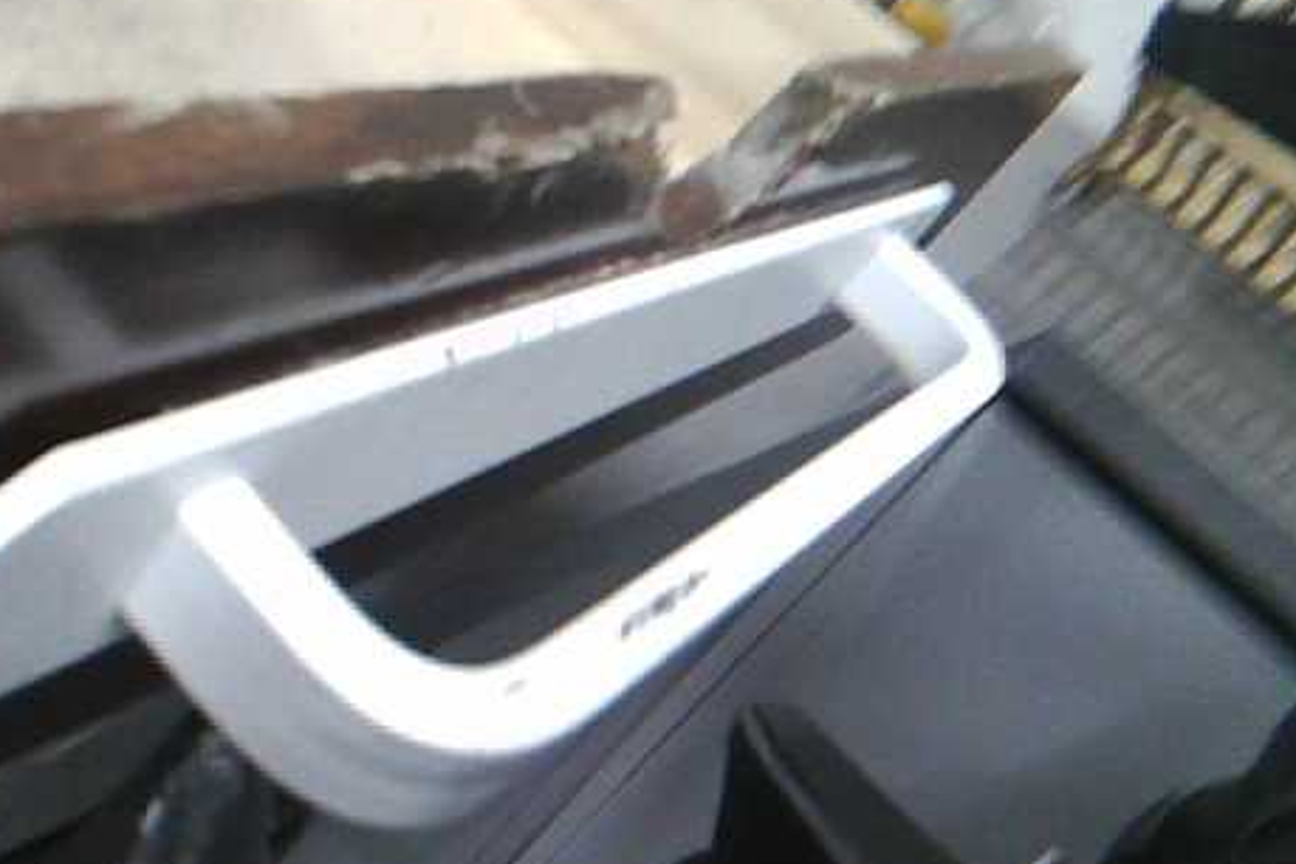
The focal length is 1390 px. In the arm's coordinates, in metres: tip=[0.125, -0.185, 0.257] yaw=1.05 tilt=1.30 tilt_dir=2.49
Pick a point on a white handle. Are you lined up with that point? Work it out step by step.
White handle: at (424, 735)
Where the gripper would land if lowered vertically: (505, 794)
Offset right in the picture ≈ -0.018 m
Offset up in the picture ≈ -0.017 m (as if seen from straight overhead; perspective puts the point's pixel above the landing spot)
Picture right, in the arm's axes = (cos(yaw), sin(yaw)) = (cos(1.05), sin(1.05)) = (0.498, 0.867)
Picture up, in the arm's axes = (-sin(yaw), cos(yaw)) = (-0.867, 0.498)
Move = offset right × picture right + offset up × picture up = -0.018 × (0.498, 0.867) + (-0.017) × (-0.867, 0.498) = (0.006, -0.024) m
Target = tip + move = (0.125, -0.185) + (0.006, -0.024) = (0.131, -0.209) m
Length of the move = √(0.006² + (-0.024)²) = 0.025 m
Lined up (within 0.02 m)? 0.025 ≥ 0.02, so no
